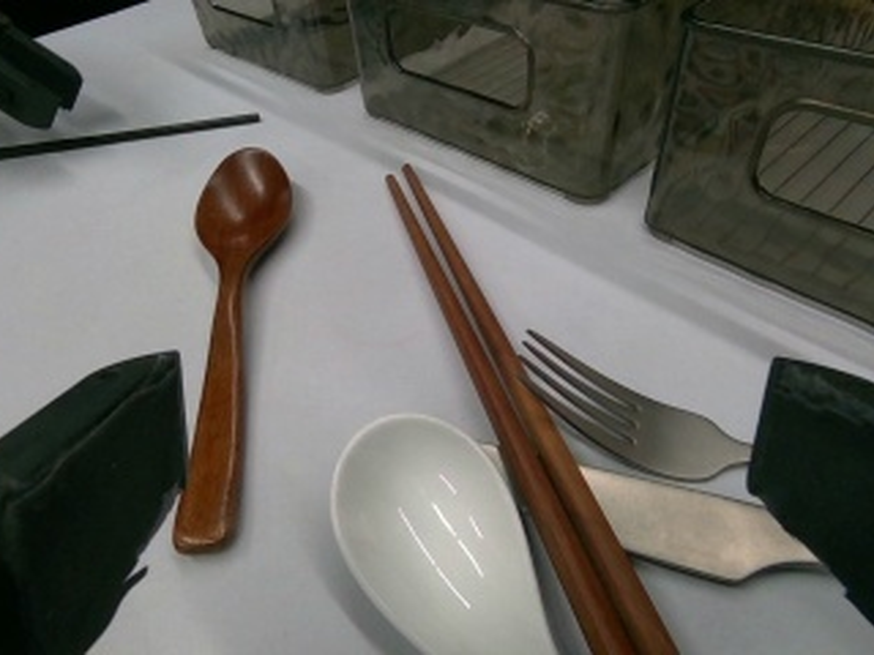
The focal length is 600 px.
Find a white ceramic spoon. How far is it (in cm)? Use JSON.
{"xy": [430, 528], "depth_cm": 13.9}
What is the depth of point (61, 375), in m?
0.21
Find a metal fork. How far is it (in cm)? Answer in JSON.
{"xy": [662, 438], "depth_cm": 16.2}
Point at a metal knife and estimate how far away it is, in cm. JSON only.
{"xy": [711, 536], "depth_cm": 14.0}
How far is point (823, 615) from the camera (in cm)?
12.9
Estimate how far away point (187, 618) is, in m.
0.14
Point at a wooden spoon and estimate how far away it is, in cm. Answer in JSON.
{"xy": [244, 206], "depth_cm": 24.0}
